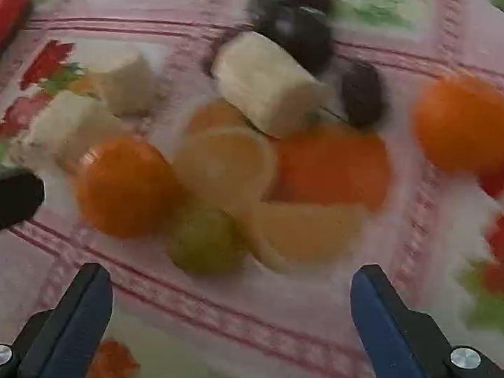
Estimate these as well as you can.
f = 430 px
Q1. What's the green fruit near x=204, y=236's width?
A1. 0.026 m.

